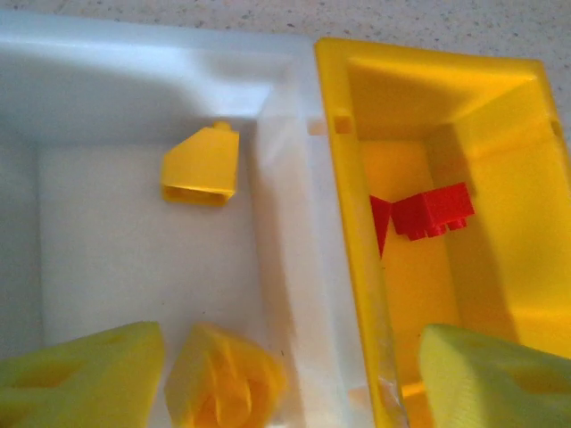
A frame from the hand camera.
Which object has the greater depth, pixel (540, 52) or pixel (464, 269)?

pixel (540, 52)

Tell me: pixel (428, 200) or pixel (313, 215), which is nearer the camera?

pixel (313, 215)

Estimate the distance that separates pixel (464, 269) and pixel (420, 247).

about 2.8 cm

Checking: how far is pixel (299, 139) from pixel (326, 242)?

about 3.7 cm

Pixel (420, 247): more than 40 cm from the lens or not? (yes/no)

no

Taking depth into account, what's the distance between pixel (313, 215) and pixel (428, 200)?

about 9.5 cm

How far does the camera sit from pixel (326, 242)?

about 11.3 cm

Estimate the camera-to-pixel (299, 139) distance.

about 12.2 cm

